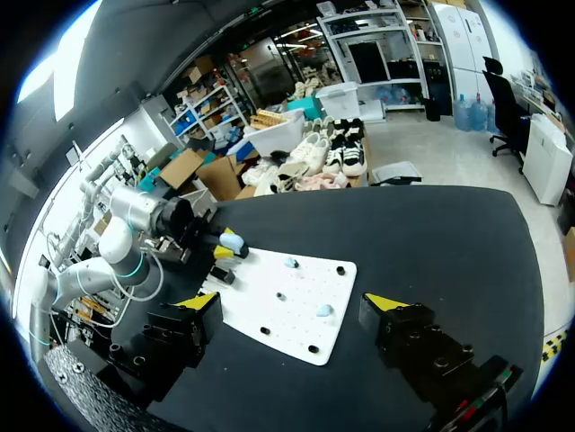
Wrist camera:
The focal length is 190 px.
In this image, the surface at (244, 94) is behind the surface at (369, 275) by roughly 2458 millimeters.
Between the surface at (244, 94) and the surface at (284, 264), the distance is 3496 millimeters.
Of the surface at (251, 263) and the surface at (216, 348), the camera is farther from the surface at (251, 263).
